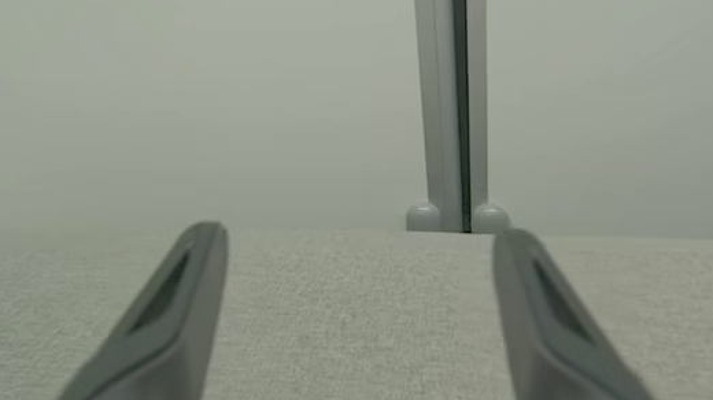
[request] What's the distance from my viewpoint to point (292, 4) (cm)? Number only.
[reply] 66.2
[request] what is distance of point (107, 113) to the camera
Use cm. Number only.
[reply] 77.2
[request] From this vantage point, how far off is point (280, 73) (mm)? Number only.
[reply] 696
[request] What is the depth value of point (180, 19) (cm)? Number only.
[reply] 69.9
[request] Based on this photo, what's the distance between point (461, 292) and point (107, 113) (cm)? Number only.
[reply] 56.0
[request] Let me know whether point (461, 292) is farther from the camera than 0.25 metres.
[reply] Yes.
